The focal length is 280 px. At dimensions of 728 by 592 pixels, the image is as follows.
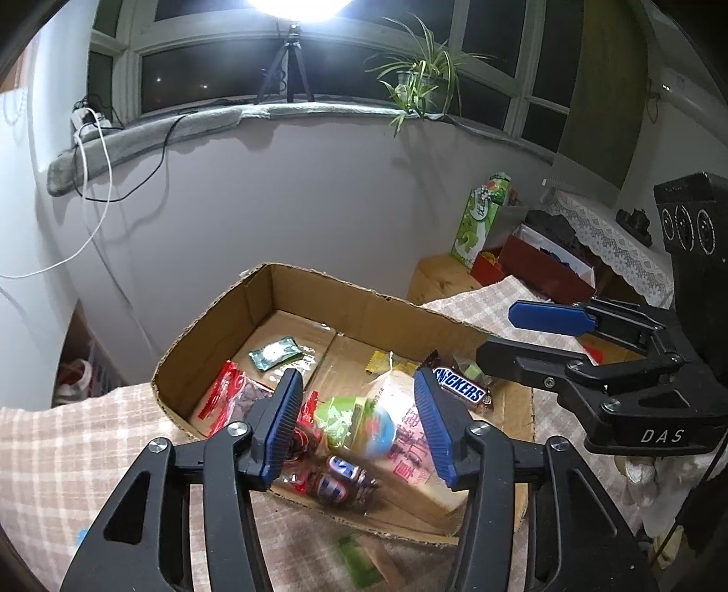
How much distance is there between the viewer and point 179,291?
1.798 feet

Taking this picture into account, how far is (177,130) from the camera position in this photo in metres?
0.34

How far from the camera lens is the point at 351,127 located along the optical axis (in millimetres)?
498

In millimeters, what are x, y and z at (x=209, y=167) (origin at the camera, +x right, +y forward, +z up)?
(-280, 424, 253)

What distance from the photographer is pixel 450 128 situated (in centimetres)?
58.8

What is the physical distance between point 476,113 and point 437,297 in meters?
1.44

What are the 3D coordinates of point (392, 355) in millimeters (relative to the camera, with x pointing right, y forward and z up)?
(32, 268, -50)

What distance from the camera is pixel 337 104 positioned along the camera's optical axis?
460 mm

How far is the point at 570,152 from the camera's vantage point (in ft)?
2.54

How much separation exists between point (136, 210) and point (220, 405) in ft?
1.51

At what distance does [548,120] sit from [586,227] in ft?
3.94

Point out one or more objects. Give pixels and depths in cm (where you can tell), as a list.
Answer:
- green carton (482, 219): 76.0 cm
- red box (542, 269): 65.8 cm
- open cardboard box (319, 292): 26.0 cm
- green snack packet (360, 560)
- blurred green snack (355, 424): 16.2 cm

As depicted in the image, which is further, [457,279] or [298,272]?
[457,279]

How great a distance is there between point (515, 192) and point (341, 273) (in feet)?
2.09

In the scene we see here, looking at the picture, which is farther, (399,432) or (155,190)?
(155,190)

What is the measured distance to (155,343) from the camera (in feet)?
1.95

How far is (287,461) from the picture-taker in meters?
0.14
